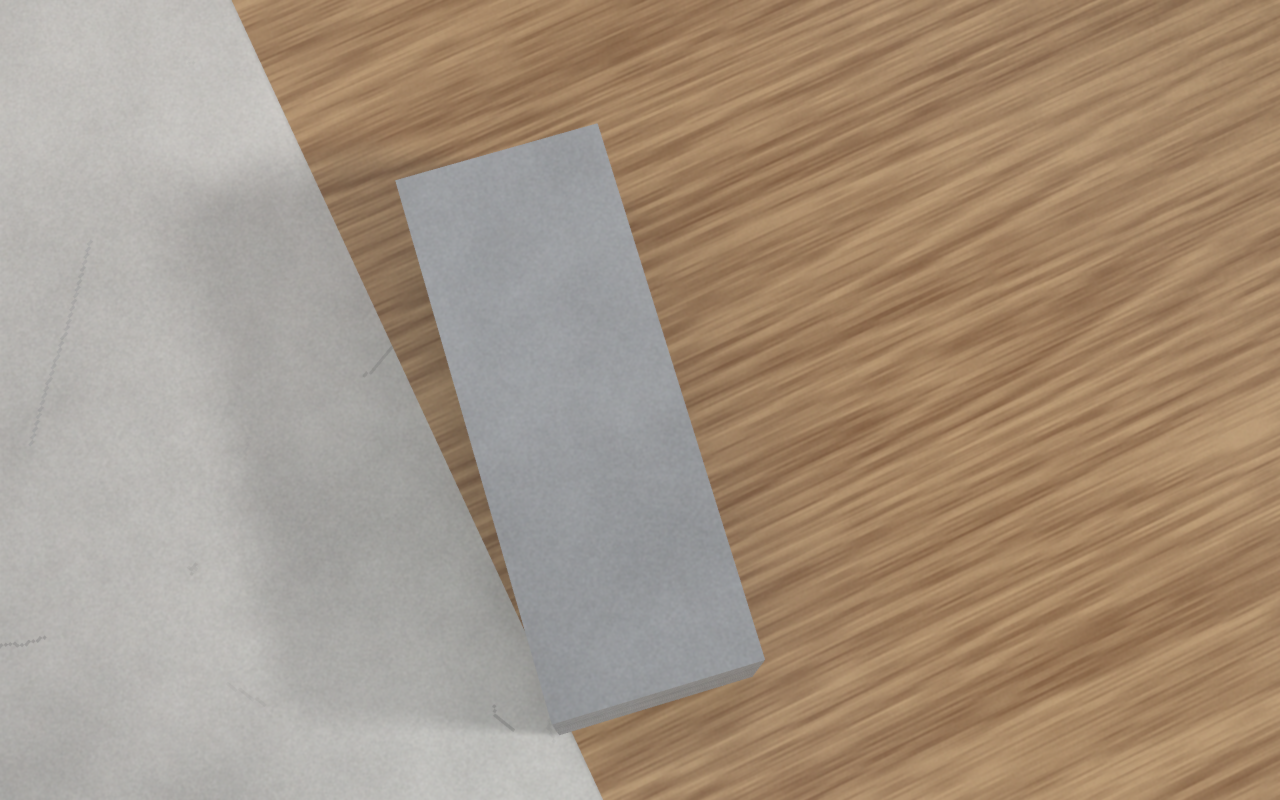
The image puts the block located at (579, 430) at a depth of 355 mm.
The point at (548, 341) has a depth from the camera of 359 mm.
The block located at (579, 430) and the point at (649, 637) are 39 mm apart.
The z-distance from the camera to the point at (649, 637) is 347 mm.
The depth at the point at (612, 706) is 346 mm.
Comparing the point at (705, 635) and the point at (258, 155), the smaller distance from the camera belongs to the point at (705, 635).
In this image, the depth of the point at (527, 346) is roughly 358 mm.
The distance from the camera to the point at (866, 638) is 384 mm.
